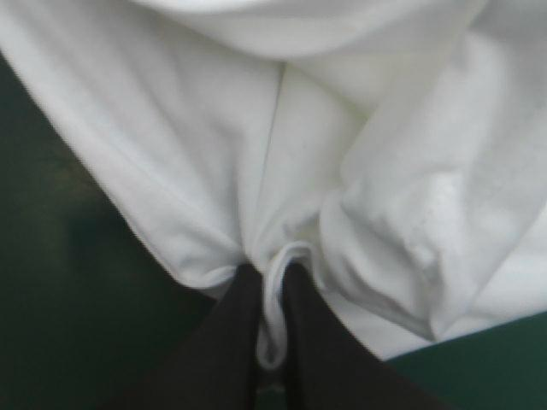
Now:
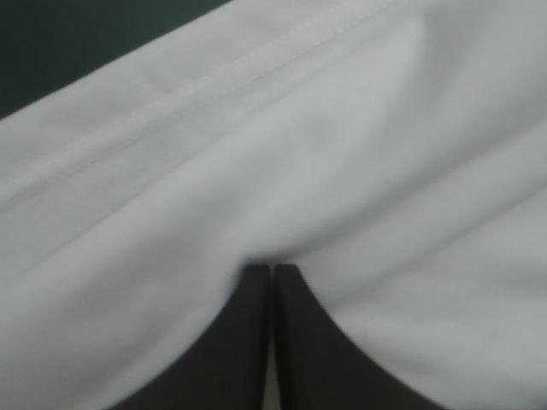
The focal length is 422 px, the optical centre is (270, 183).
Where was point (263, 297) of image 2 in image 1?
on the gripper
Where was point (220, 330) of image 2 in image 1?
on the gripper
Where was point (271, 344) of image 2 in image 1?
on the gripper
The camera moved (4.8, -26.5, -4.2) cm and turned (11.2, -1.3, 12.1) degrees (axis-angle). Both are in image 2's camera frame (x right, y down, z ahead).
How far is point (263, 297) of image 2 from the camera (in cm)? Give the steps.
Match in image 1: it moves with the camera, so can't triangulate
Depth ≈ 9.7 cm
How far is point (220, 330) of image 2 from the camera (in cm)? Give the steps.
Match in image 1: it moves with the camera, so can't triangulate
Depth ≈ 8.2 cm
